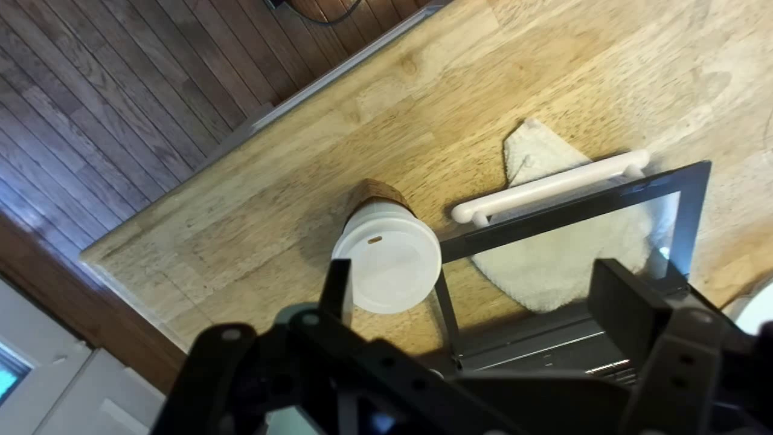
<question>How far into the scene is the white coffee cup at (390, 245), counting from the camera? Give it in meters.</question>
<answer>0.337 m.</answer>
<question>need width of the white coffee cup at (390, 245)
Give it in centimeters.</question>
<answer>8.4 cm.</answer>
